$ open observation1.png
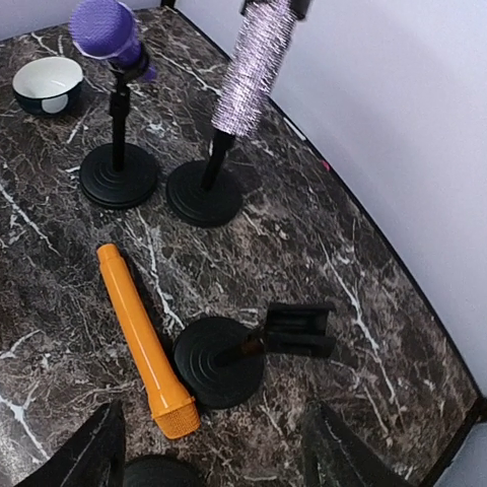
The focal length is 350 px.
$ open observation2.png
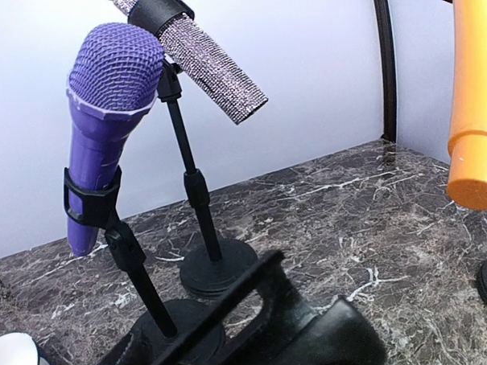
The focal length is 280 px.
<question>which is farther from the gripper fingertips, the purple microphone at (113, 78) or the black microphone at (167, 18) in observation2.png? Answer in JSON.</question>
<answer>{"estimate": "black microphone"}</answer>
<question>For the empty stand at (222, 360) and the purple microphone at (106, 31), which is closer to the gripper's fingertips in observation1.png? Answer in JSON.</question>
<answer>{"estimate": "purple microphone"}</answer>
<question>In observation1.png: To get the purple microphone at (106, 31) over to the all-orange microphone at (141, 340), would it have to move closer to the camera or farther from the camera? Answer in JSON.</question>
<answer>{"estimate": "farther"}</answer>
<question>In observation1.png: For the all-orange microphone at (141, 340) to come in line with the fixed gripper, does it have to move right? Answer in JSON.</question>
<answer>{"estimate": true}</answer>
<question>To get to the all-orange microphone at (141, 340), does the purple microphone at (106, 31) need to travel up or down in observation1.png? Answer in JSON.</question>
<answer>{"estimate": "down"}</answer>
